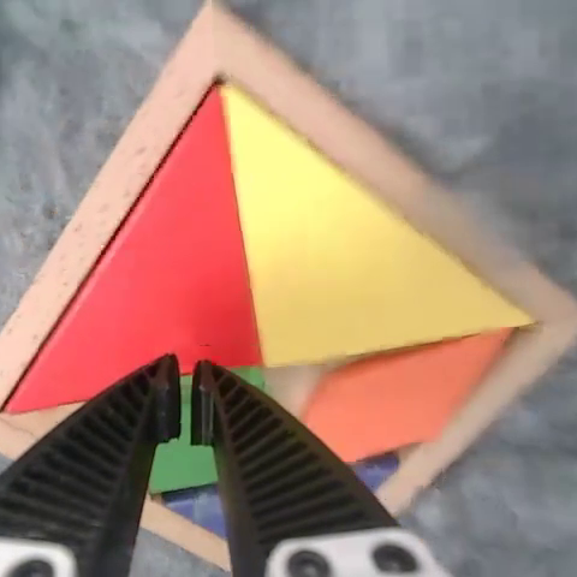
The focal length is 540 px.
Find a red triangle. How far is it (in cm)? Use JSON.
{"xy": [167, 287], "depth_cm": 13.7}
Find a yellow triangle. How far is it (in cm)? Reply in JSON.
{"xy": [349, 281], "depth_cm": 13.8}
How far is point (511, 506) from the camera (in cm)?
17.0
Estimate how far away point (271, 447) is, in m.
0.10
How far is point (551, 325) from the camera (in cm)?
14.8
